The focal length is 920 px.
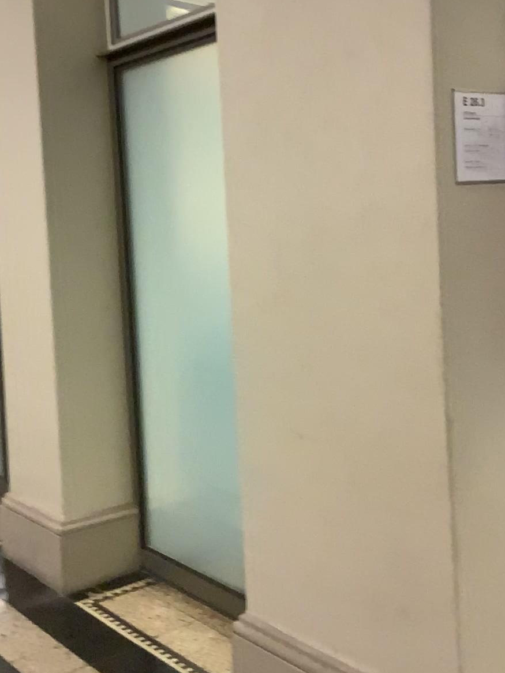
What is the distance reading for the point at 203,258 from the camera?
349 centimetres

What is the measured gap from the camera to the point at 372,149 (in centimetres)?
223

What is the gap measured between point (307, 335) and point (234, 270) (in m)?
0.33

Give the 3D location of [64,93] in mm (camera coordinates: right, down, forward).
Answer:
(-779, -1010, 3738)

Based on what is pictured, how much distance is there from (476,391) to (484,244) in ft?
1.13

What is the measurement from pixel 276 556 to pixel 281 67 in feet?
4.54

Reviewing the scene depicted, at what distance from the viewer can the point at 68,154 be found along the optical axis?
3.75 m

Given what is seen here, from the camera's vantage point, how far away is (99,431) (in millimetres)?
3887

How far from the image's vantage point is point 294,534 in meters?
2.65

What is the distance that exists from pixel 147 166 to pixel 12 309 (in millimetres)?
862

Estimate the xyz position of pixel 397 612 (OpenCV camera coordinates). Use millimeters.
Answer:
(356, 675, 2350)

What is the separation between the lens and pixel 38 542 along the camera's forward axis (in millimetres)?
3925

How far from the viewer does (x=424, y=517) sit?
2253 mm

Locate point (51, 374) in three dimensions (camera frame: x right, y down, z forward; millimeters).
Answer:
(-828, 157, 3802)

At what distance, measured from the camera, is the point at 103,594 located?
3.77 metres

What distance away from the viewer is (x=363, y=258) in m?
2.31

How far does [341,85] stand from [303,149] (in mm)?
215

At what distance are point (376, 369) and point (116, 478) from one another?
1.94 m
